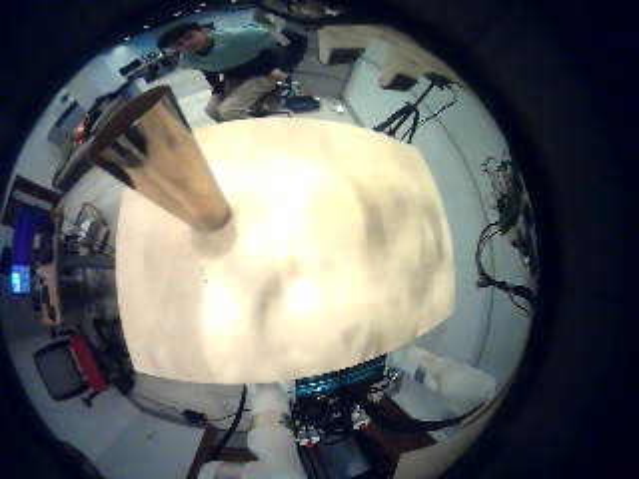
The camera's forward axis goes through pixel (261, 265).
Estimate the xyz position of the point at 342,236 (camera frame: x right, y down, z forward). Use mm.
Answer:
(190, -71, 333)

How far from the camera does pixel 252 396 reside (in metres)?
0.306

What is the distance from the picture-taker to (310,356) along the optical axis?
31.8 centimetres

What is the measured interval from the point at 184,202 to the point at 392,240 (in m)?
0.495

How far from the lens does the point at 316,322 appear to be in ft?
1.059

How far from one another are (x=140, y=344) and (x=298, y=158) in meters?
0.680

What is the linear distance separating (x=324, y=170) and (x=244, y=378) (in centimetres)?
57.8

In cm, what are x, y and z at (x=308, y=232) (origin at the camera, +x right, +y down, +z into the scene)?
(10.3, -7.7, 33.3)

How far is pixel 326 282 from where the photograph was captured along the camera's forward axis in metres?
0.327

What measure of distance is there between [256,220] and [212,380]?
418 millimetres

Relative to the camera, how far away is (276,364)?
318mm

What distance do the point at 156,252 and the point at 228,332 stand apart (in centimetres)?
26.9

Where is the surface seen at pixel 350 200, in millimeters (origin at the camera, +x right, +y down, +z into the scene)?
(226, -171, 339)

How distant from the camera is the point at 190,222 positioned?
261mm

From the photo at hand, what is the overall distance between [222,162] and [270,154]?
0.427 ft

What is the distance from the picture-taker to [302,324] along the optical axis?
32.3 cm

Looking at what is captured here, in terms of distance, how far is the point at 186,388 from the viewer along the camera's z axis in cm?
100.1

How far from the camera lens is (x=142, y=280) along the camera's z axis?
0.325 metres
